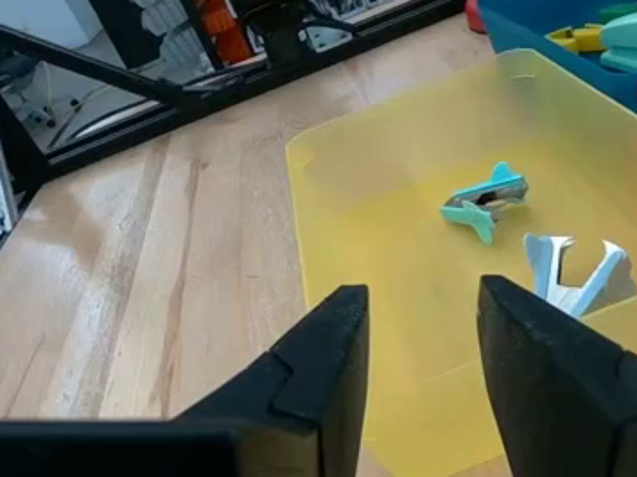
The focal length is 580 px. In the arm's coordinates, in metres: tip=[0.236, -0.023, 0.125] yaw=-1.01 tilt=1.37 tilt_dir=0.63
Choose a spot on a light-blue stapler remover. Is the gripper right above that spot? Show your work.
Light-blue stapler remover: pixel (476, 205)
Going straight down, the gripper lands: below the picture
Error right in the picture ≈ 0.015 m
Error up in the picture ≈ 0.199 m
Picture right, in the arm's axes = (cos(yaw), sin(yaw)) = (cos(-1.01), sin(-1.01)) = (0.532, -0.847)
Picture up, in the arm's axes = (-sin(yaw), cos(yaw)) = (0.847, 0.532)
Move = error right · picture right + error up · picture up = 0.015 · (0.532, -0.847) + 0.199 · (0.847, 0.532) = (0.177, 0.093) m
New position = tip + move = (0.236, -0.023) + (0.177, 0.093) = (0.413, 0.070) m
Distance to move = √(0.177² + 0.093²) = 0.200 m
Lined up (within 0.02 m)? 0.200 ≥ 0.02, so no
